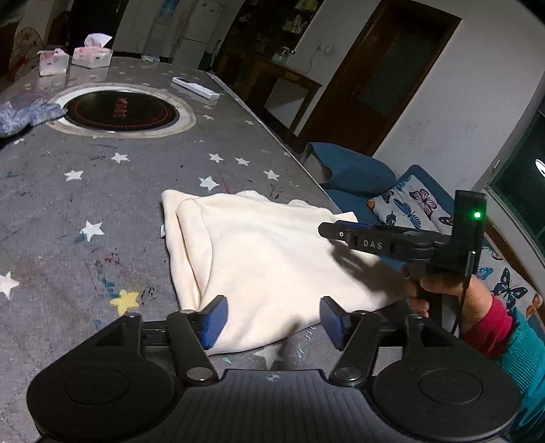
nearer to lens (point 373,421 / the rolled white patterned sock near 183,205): not in this picture
